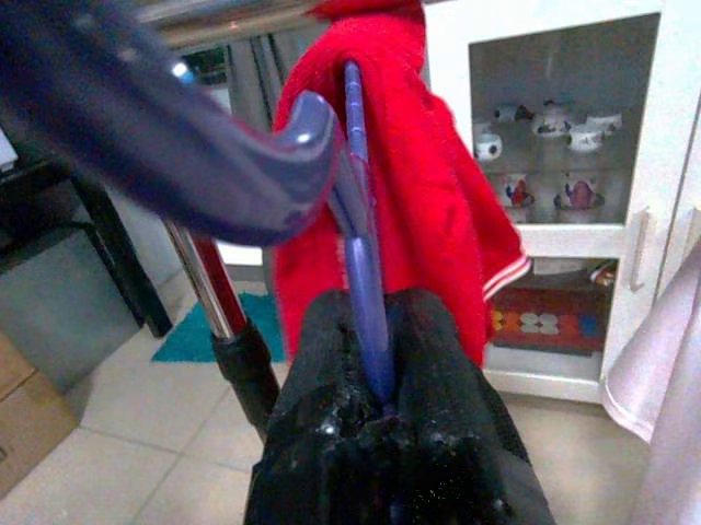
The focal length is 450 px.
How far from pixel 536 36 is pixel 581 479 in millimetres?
762

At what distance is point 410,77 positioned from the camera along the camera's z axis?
0.111 meters

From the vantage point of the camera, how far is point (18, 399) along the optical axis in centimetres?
103.4

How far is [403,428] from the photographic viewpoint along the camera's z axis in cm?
6.0

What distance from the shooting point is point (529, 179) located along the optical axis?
0.732m

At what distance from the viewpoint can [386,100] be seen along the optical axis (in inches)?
4.35

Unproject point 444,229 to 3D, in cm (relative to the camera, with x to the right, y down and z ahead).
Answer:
(2.5, -0.8, 12.1)

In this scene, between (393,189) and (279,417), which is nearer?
(279,417)

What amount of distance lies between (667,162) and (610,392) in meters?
0.424

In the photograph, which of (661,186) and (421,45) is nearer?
(421,45)

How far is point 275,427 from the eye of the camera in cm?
6.3

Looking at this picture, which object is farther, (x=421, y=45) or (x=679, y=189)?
(x=679, y=189)

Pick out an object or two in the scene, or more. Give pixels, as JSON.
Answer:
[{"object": "rail", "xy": [218, 12]}]

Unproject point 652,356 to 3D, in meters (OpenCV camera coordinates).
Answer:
(0.224, 0.073, 0.329)

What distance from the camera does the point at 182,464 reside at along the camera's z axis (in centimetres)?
99.4

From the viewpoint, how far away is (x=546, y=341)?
0.920 metres

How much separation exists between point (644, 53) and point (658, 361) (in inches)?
17.58

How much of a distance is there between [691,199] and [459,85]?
0.372 meters
